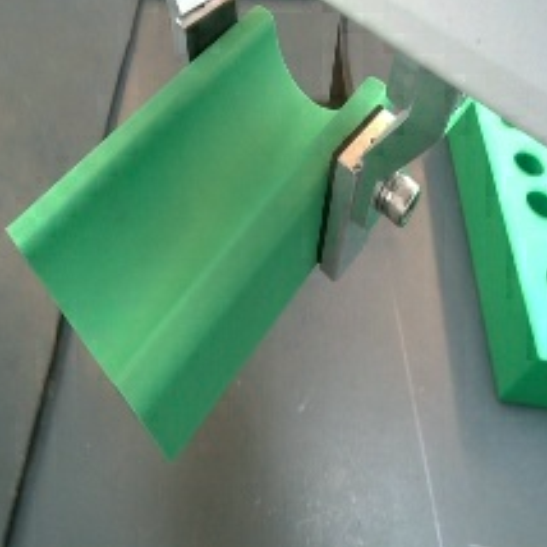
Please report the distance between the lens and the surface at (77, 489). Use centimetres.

24.0 cm

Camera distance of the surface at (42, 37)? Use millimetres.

345 mm

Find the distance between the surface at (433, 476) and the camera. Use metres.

0.254 m

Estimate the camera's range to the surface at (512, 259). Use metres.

0.271 m

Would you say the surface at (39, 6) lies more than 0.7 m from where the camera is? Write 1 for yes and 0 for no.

0

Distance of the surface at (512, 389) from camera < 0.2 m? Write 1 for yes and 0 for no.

0

